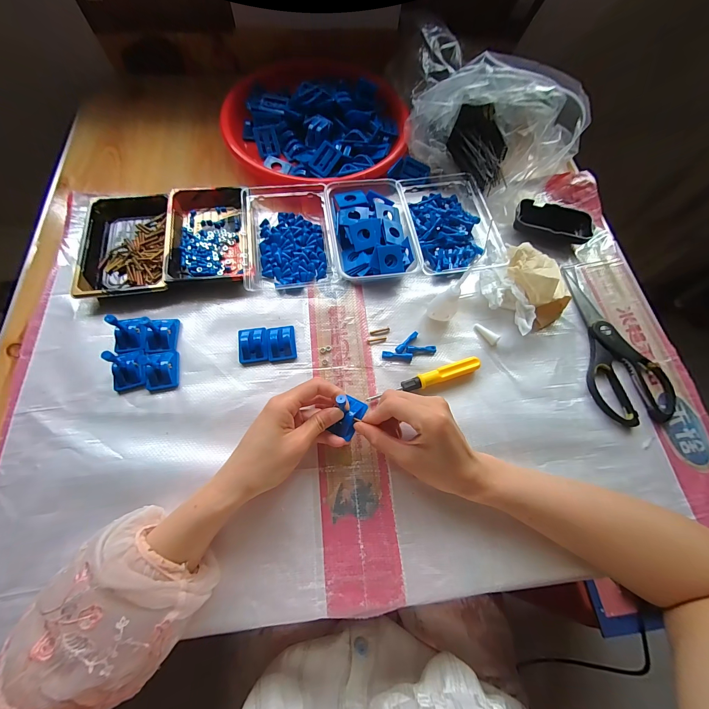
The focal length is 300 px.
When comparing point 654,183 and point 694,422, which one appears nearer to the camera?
point 694,422

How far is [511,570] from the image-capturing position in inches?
11.98

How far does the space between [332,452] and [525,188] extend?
50.8 centimetres

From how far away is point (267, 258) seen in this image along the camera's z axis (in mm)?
421

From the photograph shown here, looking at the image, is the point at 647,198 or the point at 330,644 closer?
the point at 330,644

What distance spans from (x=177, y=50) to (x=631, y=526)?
95.5 cm

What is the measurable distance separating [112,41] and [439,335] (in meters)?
0.75

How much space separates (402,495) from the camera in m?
0.32

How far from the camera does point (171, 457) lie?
324 millimetres

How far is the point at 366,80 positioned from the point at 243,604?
0.73m

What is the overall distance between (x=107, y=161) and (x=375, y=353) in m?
0.53

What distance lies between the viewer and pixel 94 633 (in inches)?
8.20

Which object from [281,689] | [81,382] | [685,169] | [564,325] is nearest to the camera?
[281,689]

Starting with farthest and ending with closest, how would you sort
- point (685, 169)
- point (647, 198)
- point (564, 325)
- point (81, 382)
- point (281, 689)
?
point (647, 198), point (685, 169), point (564, 325), point (81, 382), point (281, 689)

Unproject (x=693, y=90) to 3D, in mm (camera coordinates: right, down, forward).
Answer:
(949, -738, 849)

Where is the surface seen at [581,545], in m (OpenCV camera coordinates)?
(0.212, 0.178, 0.284)

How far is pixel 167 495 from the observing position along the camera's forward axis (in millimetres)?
313

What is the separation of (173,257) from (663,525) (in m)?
0.60

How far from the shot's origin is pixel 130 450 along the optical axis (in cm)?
32.2

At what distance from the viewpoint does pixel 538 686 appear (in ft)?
3.40

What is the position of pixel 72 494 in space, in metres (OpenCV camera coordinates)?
(-0.287, 0.142, 0.309)

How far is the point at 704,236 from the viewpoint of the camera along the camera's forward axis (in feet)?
3.47

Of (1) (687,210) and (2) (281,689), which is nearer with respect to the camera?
(2) (281,689)
